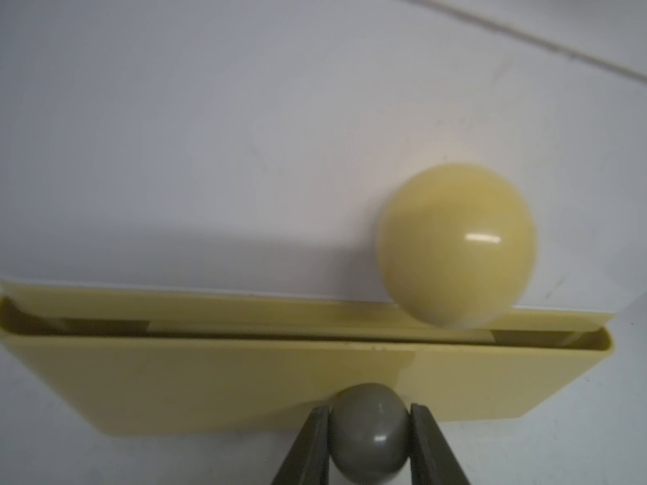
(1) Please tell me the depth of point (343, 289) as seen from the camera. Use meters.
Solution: I'd estimate 0.067 m.
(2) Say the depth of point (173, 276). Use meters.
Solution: 0.063 m from the camera.
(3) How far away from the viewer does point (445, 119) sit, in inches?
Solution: 1.8 in from the camera.
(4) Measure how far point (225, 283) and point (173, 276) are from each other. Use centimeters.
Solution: Roughly 1.0 cm in a straight line.
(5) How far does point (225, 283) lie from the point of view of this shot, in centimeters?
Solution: About 6.5 cm.
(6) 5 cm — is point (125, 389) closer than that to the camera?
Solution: No.
